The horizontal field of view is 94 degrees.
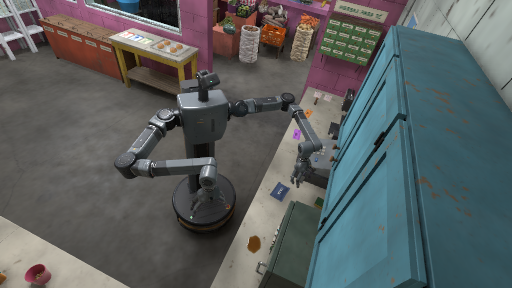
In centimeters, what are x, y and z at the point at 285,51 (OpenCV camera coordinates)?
(67.7, -212.4, 550.6)

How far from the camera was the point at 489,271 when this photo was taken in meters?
0.27

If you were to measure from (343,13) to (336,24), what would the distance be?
22.3 centimetres

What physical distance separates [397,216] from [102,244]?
246.4 centimetres

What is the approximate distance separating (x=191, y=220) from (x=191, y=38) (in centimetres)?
241.6

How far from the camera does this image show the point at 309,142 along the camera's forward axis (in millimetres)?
1430

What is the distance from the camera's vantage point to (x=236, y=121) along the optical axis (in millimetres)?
3515

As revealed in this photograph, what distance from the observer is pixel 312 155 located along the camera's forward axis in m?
1.80

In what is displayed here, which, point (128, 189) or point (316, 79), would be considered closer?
point (128, 189)

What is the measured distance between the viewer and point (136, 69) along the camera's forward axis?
12.289ft

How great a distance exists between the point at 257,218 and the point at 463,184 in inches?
50.40

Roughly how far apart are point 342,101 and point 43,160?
131.93 inches

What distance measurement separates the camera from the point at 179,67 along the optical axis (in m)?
3.07

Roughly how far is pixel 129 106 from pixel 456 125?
12.236 ft

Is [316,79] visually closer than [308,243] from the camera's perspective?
No

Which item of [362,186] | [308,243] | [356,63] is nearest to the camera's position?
[362,186]

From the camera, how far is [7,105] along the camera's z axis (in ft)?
10.29

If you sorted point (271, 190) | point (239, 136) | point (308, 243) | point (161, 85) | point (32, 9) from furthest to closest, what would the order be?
1. point (32, 9)
2. point (161, 85)
3. point (239, 136)
4. point (271, 190)
5. point (308, 243)

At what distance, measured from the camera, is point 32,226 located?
2.13 m

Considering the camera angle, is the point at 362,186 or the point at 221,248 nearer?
the point at 362,186

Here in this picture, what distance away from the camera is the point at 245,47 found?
4.60 meters

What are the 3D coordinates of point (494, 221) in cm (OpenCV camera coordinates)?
(32.2, 10.5, 32.4)

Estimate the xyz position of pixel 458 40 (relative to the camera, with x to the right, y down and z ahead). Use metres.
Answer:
(0.767, -0.392, 0.908)
